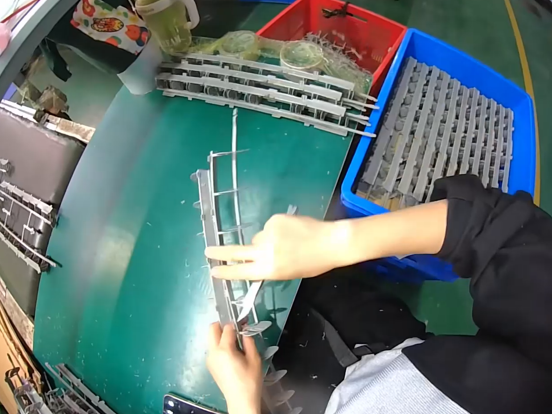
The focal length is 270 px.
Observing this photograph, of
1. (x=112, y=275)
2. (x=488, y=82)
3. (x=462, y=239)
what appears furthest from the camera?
(x=488, y=82)

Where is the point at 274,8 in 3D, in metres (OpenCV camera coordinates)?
(-0.074, -1.496, 1.672)

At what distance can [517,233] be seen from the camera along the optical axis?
7.54 inches

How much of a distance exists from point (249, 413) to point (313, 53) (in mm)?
628

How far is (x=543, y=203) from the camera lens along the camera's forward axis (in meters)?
1.038

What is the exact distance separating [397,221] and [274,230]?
0.426 feet

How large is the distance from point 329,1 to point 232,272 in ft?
4.223

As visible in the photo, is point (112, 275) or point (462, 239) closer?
point (462, 239)

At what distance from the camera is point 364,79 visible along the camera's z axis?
0.511m

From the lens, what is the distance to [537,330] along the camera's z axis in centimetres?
12.1

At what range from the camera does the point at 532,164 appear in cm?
41.6

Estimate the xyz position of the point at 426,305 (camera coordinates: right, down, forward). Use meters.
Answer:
(0.686, 0.465, 1.067)

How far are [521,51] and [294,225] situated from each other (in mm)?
2805

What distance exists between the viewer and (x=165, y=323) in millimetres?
433

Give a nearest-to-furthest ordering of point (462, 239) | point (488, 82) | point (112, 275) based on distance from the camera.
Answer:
point (462, 239)
point (112, 275)
point (488, 82)

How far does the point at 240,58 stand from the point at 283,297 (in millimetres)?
465

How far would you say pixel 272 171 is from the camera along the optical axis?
48.3 cm

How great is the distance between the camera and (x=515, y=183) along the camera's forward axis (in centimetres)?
46.0

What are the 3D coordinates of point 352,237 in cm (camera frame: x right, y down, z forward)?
(7.9, 3.2, 27.6)

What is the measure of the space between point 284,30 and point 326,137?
0.984 m

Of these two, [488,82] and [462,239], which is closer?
[462,239]

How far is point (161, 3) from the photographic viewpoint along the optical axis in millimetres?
422
